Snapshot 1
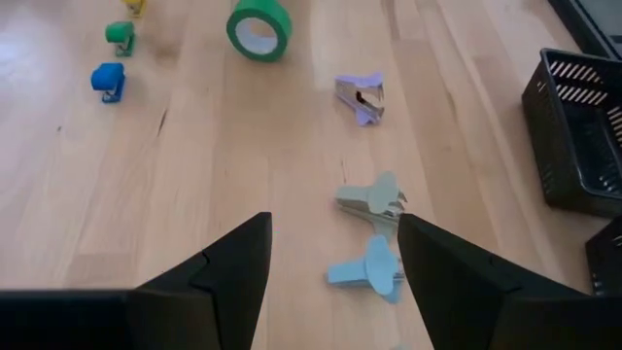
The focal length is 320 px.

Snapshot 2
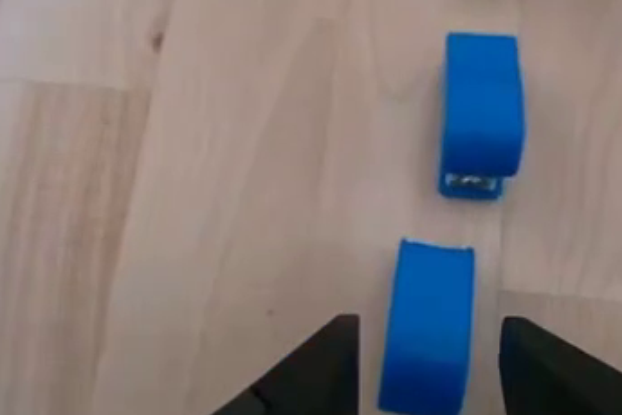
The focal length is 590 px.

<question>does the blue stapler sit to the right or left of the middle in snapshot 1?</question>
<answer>Left.</answer>
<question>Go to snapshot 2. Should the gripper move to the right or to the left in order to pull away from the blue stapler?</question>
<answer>Left.</answer>
